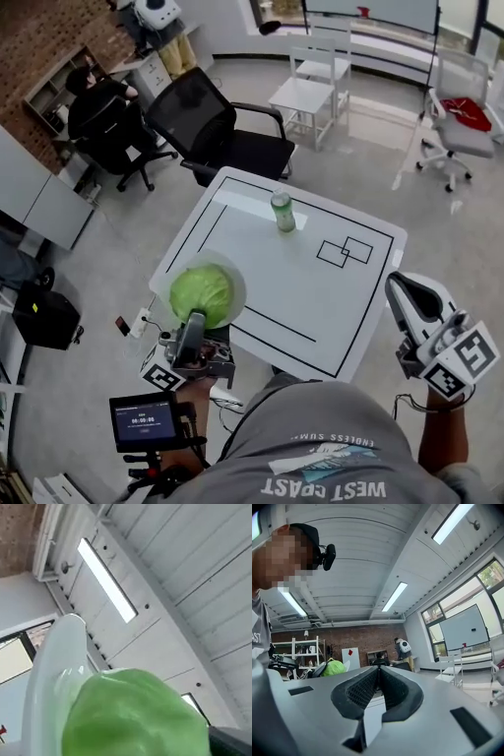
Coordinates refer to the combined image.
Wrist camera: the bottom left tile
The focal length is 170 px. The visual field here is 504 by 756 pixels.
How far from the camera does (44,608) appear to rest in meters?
3.167

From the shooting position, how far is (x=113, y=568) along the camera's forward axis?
228.0 cm

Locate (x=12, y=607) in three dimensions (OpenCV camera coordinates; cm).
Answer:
(-204.0, -43.7, 281.1)

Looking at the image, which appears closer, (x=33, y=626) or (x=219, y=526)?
(x=219, y=526)

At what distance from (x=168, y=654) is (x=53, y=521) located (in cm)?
249.4

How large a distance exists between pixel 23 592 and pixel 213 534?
3.229 m

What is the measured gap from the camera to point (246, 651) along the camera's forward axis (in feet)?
4.626

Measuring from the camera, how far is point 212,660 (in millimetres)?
1688

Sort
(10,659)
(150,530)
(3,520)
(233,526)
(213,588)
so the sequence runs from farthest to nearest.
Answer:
(10,659), (3,520), (150,530), (213,588), (233,526)

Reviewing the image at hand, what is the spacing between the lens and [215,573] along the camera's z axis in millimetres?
1423

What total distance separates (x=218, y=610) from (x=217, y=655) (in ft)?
1.549

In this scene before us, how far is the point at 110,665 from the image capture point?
307.5cm

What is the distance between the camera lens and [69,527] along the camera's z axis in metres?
2.654

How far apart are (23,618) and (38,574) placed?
892 millimetres

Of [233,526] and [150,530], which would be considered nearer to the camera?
[233,526]

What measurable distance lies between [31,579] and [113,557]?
6.761ft

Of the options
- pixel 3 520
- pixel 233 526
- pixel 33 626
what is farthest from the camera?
pixel 33 626

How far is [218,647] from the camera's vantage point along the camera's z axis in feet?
5.271

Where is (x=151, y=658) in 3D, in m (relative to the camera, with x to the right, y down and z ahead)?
(0.343, 0.390, 2.312)

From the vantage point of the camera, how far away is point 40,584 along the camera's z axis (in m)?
3.345

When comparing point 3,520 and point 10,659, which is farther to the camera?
point 10,659

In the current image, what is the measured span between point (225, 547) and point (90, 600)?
2.127 meters

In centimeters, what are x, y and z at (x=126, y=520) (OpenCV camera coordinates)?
(-1.3, -130.6, 189.2)
